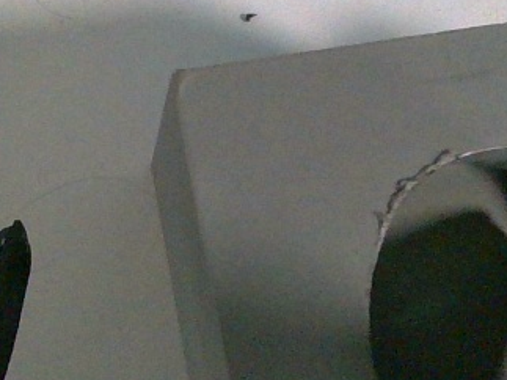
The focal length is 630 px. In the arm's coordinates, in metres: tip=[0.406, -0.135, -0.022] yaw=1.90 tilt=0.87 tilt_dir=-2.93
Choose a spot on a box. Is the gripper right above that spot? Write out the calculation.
Box: at (283, 159)
Going straight down, the gripper lands at: (269, 233)
Error right in the picture ≈ -0.002 m
Error up in the picture ≈ 0.008 m
Picture right, in the arm's axes = (cos(yaw), sin(yaw)) = (cos(1.90), sin(1.90)) = (-0.323, 0.946)
Picture up, in the arm's axes = (-sin(yaw), cos(yaw)) = (-0.946, -0.323)
Move = error right × picture right + error up × picture up = -0.002 × (-0.323, 0.946) + 0.008 × (-0.946, -0.323) = (-0.007, -0.004) m
Goal = tip + move = (0.406, -0.135) + (-0.007, -0.004) = (0.399, -0.139) m
Length of the move = √((-0.007)² + (-0.004)²) = 0.008 m
Lined up (within 0.02 m)? 0.008 < 0.02, so yes
